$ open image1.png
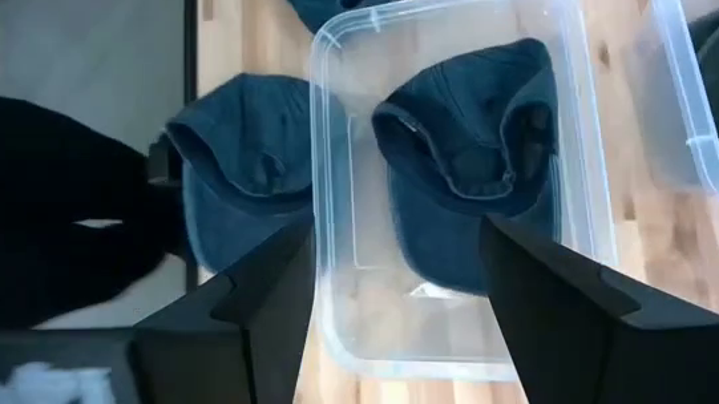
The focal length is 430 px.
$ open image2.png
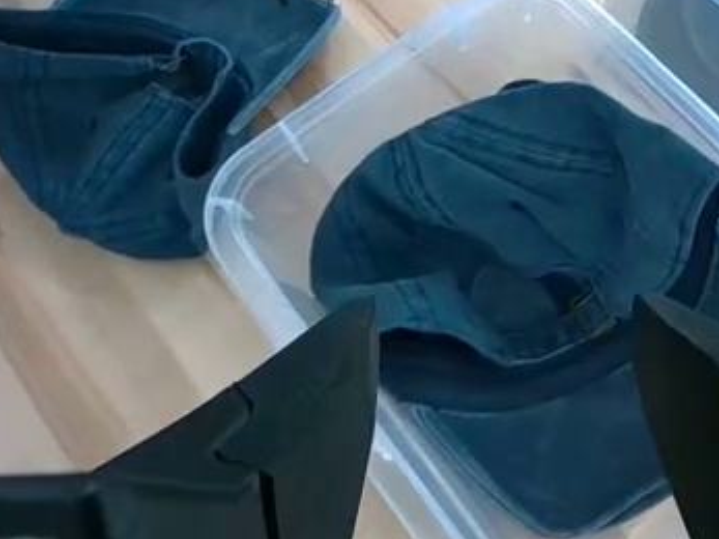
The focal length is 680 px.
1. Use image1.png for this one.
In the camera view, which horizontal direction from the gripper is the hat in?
left
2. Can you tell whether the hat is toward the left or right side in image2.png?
right
